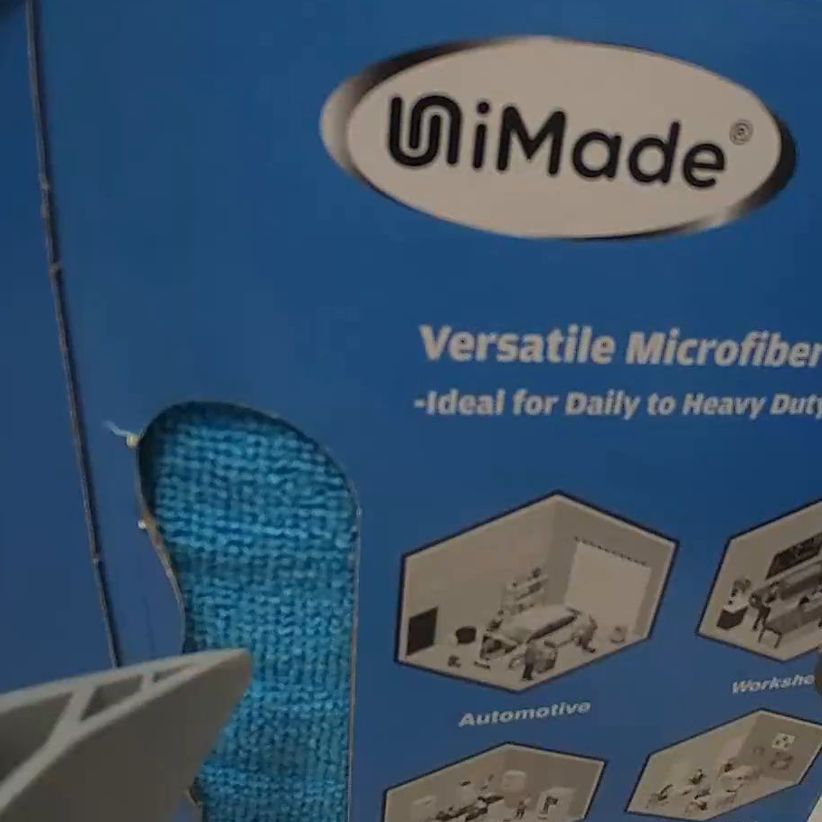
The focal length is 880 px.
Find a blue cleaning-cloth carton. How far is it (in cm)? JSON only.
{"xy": [529, 332], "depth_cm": 11.7}
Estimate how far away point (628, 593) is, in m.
0.150
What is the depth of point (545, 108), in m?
0.102
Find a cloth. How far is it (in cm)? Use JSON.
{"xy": [248, 506], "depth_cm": 12.3}
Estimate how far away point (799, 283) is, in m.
0.123
